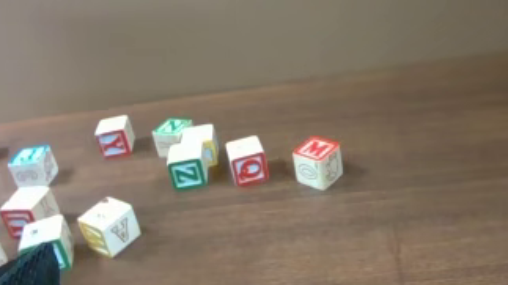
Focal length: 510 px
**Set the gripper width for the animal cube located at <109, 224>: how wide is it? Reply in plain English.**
Close to 1.7 inches.

